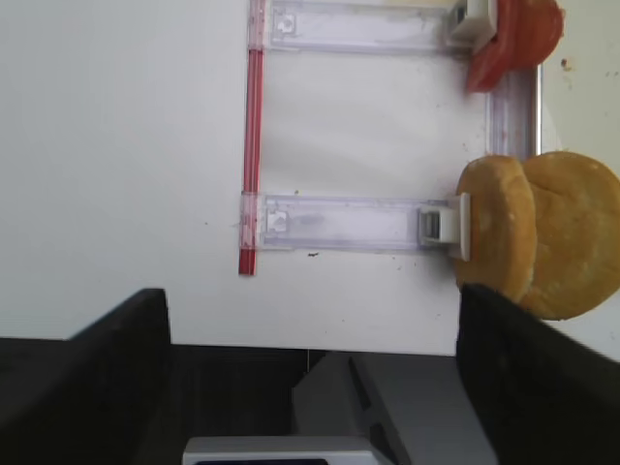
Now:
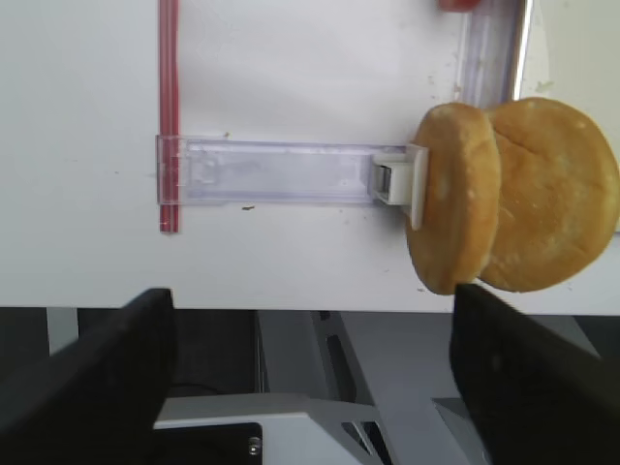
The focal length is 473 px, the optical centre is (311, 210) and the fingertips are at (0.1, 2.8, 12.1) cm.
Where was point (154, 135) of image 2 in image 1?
[238, 192]
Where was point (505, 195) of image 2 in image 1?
[539, 231]
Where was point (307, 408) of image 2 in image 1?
[370, 448]
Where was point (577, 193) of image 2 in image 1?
[601, 221]
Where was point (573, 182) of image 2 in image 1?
[596, 213]
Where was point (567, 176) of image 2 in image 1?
[590, 209]
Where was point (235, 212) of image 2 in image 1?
[303, 258]
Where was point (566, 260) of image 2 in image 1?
[600, 281]
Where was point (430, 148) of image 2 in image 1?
[471, 193]
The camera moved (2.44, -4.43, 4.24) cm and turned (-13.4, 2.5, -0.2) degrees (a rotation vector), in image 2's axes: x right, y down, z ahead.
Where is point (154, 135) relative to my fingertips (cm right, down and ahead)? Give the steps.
In image 1: (238, 192)
Lens distortion: small
Corrected for the turn = (238, 192) rotated by (13.4, -2.5, 0.2) degrees = (214, 77)
Shift in x = 214 − 154 = 60 px
Pixels from centre = 214 − 311 = -97 px
Depth = (focal length × move right − pixels from centre × move ahead) / shift = (473 × 2.44 − (-97) × 4.24) / 60 = (1154.12 − (-411.28)) / 60 = 1565.4 / 60 = 26.1 cm
Right of the camera = (x − centre x) × depth / focal length = (154 − 311) × 26.1 / 473 = -8.7 cm
Down from the camera = (y − centre y) × depth / focal length = (135 − 210) × 26.1 / 473 = -4.1 cm
Offset = (right, down, depth) − fingertips = (-8.7, -4.1, 26.1) − (0.1, 2.8, 12.1) = (-8.8, -6.9, 14.0) cm
Is that point where the fingertips would close? no
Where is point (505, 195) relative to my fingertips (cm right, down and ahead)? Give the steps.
In image 1: (539, 231)
Lens distortion: small
Corrected for the turn = (539, 231) rotated by (13.4, -2.5, 0.2) degrees = (518, 121)
Shift in y = 121 − 195 = -74 px
Pixels from centre = 121 − 210 = -89 px
Depth = (focal length × move down − pixels from centre × move ahead) / shift = (473 × (-4.43) − (-89) × 4.24) / (-74) = (-2095.39 − (-377.36)) / (-74) = -1718.03 / (-74) = 23.2 cm
Right of the camera = (x − centre x) × depth / focal length = (505 − 311) × 23.2 / 473 = 9.5 cm
Down from the camera = (y − centre y) × depth / focal length = (195 − 210) × 23.2 / 473 = -0.7 cm
Offset = (right, down, depth) − fingertips = (9.5, -0.7, 23.2) − (0.1, 2.8, 12.1) = (9.4, -3.5, 11.1) cm
Is that point where the fingertips would close? no
